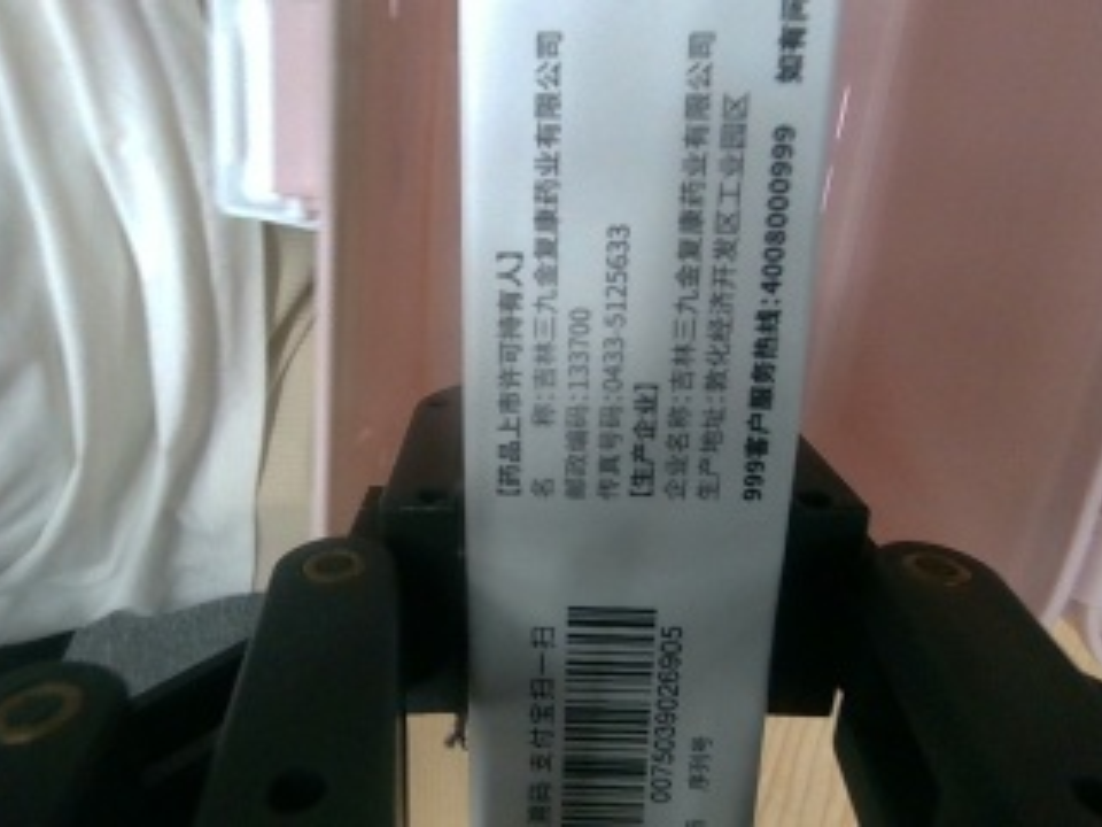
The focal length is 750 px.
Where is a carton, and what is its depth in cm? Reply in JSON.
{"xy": [621, 346], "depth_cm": 6.6}
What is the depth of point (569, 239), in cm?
6.4
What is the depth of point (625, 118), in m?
0.061
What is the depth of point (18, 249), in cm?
25.1
